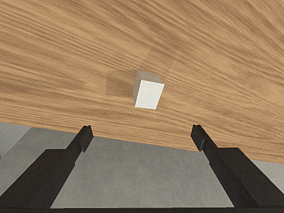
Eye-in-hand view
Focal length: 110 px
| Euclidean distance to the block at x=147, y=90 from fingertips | 7.6 centimetres |
